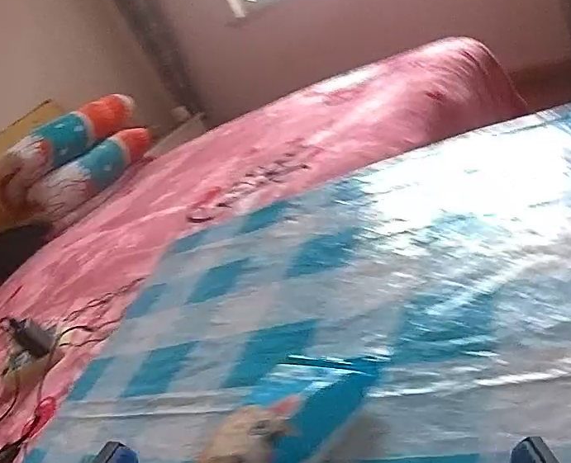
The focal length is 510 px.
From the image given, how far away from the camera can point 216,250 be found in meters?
0.539

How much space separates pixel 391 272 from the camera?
12.98 inches

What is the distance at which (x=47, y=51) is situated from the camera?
8.808 feet

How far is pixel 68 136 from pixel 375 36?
160.6 centimetres

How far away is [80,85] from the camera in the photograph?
2835 mm

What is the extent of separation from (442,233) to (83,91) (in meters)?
2.973

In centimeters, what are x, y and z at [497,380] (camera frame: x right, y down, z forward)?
(9.5, 6.5, 20.7)

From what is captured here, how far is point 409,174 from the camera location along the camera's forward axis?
0.454m

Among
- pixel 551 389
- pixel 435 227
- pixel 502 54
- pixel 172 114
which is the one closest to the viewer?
pixel 551 389

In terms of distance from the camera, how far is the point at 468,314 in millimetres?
256

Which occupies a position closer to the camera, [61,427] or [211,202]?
[61,427]

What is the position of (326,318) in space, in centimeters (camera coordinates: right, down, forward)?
(2.6, 5.5, 32.2)

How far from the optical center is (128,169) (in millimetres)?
2311

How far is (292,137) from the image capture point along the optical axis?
124.5 centimetres

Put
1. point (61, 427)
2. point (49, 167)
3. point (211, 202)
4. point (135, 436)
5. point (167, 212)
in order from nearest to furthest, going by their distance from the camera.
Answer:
point (135, 436)
point (61, 427)
point (211, 202)
point (167, 212)
point (49, 167)

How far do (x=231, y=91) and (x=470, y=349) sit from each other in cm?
306.2

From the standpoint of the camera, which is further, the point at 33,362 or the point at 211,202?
the point at 211,202

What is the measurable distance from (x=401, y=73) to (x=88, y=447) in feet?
4.077

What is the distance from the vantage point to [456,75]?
1.204 m

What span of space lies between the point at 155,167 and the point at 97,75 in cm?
119.1

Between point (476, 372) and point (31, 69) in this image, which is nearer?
point (476, 372)

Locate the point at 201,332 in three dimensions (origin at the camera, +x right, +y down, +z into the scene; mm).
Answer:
(-68, 79, 398)

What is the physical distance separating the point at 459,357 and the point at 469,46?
141.8cm
